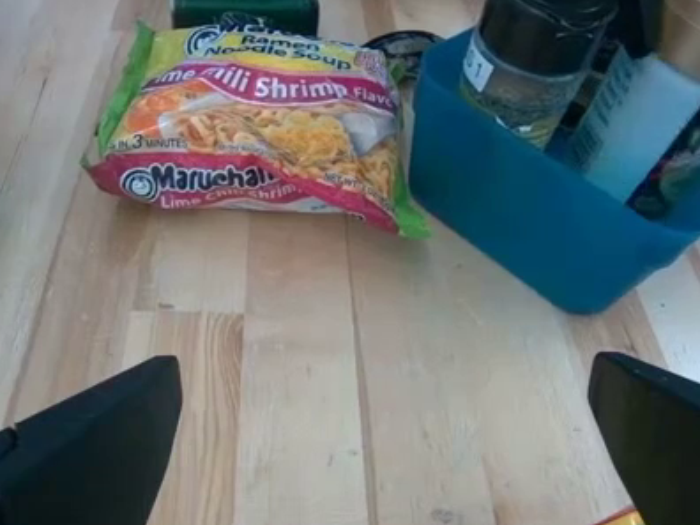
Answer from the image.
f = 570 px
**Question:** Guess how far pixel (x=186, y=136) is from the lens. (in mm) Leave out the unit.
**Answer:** 232

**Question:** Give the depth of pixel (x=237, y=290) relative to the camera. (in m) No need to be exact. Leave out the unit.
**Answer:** 0.23

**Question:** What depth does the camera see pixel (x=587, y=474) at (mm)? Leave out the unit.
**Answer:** 206

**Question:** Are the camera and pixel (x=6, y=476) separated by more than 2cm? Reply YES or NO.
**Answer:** YES

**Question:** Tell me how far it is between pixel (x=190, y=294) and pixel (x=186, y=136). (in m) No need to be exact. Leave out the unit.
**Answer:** 0.06

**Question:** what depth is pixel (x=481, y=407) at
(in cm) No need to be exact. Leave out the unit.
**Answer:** 22

